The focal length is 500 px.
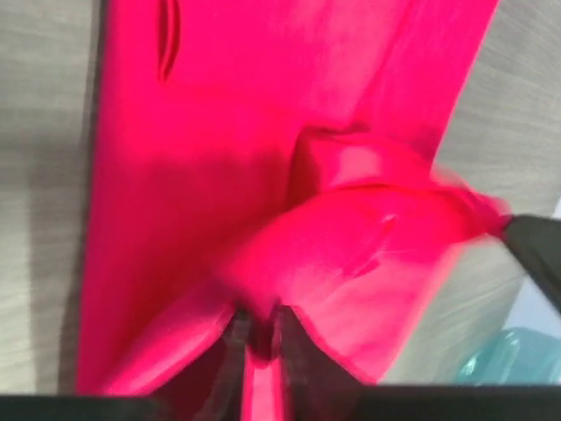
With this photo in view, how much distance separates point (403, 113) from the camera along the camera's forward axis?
270mm

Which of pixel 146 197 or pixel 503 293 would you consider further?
pixel 503 293

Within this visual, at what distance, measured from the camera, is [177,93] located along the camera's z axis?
0.174 meters

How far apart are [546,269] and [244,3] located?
0.181 m

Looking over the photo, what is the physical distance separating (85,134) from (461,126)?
0.882ft

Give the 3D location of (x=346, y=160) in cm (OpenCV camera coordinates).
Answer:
(3.0, -2.2, 22.7)

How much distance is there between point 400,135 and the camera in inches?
10.76

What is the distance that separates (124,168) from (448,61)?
201 mm

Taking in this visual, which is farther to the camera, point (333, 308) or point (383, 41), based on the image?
point (333, 308)

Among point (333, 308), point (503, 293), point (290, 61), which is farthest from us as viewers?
point (503, 293)

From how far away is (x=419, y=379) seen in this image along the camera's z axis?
0.495 m

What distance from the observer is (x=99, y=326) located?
0.180m

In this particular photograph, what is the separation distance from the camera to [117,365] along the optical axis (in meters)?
0.189

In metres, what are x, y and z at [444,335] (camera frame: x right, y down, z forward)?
(0.166, 0.126, 0.497)

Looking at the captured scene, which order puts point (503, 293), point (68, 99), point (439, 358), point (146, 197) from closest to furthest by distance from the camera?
1. point (68, 99)
2. point (146, 197)
3. point (439, 358)
4. point (503, 293)

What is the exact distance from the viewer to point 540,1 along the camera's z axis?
36.9 centimetres

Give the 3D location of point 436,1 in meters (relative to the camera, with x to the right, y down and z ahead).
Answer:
(0.079, -0.105, 0.260)

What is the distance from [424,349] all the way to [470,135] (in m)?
0.213

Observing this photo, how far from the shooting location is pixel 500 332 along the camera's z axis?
2.154 feet

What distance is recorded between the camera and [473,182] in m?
0.403

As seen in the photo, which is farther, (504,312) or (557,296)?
(504,312)

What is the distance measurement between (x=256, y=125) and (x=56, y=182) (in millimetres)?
80
